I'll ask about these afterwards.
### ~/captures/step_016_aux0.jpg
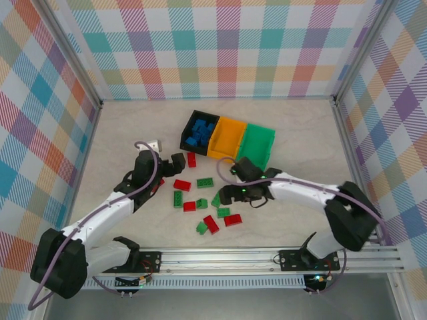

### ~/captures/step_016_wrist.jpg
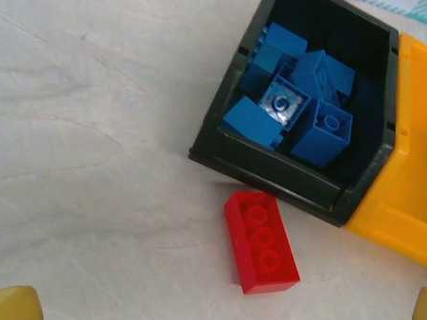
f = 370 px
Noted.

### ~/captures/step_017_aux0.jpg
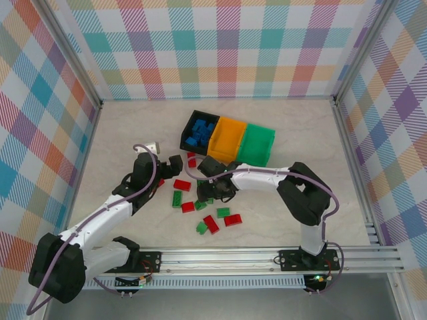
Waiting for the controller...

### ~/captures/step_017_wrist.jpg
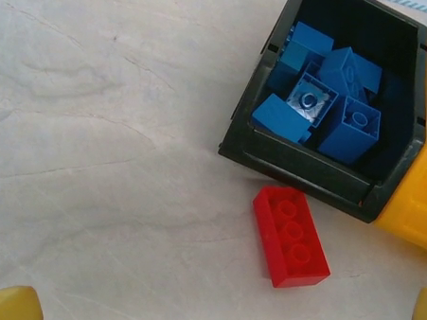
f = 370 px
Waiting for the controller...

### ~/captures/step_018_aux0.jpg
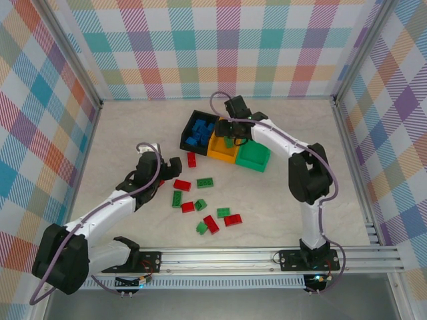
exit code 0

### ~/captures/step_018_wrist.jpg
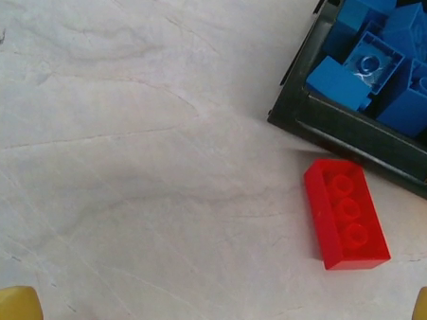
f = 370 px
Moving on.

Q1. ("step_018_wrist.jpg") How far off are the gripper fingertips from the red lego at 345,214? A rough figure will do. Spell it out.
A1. one hundred forty millimetres

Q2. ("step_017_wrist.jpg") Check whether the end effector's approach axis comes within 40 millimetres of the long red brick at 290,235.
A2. nope

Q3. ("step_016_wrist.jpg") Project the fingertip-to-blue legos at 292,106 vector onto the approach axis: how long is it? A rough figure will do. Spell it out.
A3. two hundred fifteen millimetres

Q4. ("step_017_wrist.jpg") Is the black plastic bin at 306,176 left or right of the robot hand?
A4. right

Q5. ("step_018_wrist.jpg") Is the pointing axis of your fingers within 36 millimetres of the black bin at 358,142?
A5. nope

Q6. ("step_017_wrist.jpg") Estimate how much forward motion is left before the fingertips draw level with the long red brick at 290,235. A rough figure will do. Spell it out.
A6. one hundred twenty-eight millimetres

